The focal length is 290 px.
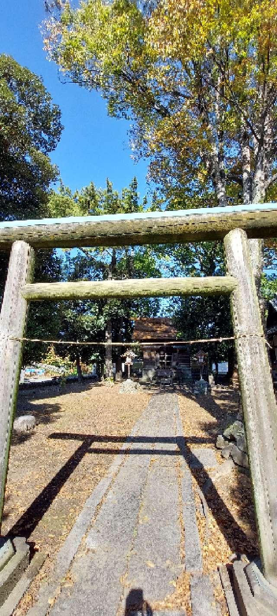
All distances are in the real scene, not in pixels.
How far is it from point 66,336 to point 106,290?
1925 cm

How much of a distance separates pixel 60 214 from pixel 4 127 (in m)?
8.83

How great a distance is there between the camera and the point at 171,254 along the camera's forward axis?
17.0 m

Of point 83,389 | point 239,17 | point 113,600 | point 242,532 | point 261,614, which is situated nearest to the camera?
point 261,614

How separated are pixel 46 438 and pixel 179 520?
4692 millimetres

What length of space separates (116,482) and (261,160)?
361 inches

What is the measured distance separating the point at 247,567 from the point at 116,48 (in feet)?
43.0

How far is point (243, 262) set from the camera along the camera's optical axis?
292 cm

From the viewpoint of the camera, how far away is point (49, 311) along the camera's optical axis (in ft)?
41.7

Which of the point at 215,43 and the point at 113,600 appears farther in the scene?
the point at 215,43

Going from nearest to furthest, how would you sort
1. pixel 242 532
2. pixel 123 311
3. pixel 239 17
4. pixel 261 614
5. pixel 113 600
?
pixel 261 614, pixel 113 600, pixel 242 532, pixel 239 17, pixel 123 311

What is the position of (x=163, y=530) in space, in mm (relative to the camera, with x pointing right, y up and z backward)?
(312, -2784, -3586)

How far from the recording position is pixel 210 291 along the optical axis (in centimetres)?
300

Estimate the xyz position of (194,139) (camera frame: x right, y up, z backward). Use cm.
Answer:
(189, 564, -955)

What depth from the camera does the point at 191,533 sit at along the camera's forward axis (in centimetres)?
352

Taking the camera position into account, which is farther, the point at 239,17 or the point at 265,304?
the point at 265,304

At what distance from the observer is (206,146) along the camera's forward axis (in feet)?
30.7

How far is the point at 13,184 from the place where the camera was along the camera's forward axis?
12.6 metres

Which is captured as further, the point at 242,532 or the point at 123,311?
the point at 123,311

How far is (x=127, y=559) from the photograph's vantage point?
9.96 feet

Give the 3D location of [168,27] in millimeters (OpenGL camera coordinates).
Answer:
(888, 8263, -8438)

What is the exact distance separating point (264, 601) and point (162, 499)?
7.73 ft

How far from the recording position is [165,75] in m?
9.69
